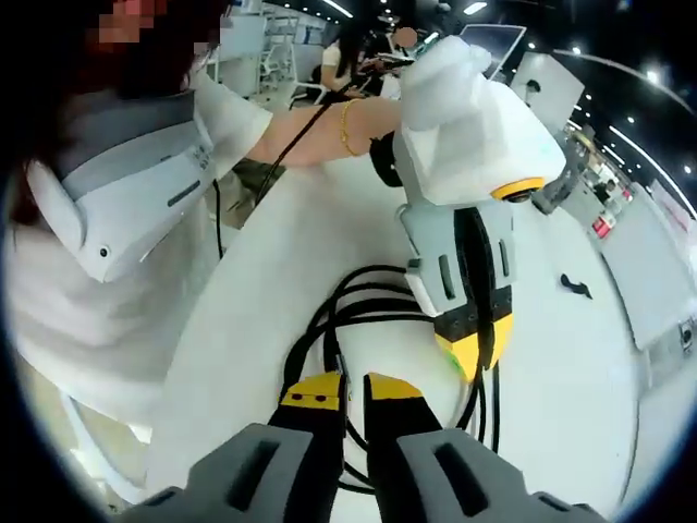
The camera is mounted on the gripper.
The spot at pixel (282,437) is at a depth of 5.2 centimeters.
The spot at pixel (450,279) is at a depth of 13.3 centimeters.
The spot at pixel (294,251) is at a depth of 19.3 centimeters.
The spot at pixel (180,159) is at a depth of 12.4 centimeters.
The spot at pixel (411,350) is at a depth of 16.0 centimeters.
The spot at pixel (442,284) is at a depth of 13.2 centimeters.
